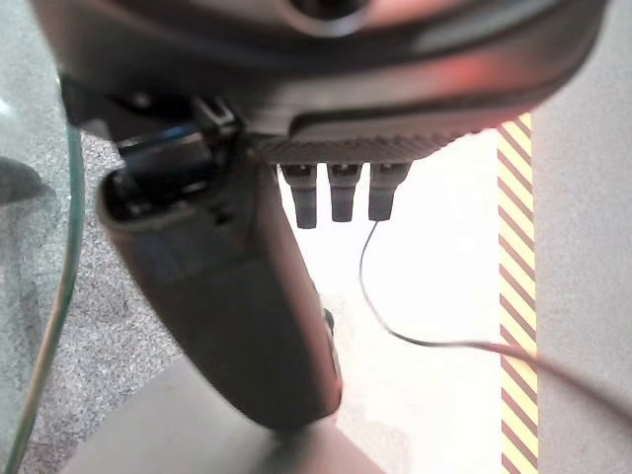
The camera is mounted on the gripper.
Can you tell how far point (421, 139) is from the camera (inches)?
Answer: 2.5 inches
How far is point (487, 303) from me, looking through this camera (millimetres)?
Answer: 625 millimetres
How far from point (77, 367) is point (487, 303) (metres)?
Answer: 0.808 metres
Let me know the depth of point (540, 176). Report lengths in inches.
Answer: 26.3 inches
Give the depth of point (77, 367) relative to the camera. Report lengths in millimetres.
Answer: 536 millimetres
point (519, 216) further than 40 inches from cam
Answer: Nope
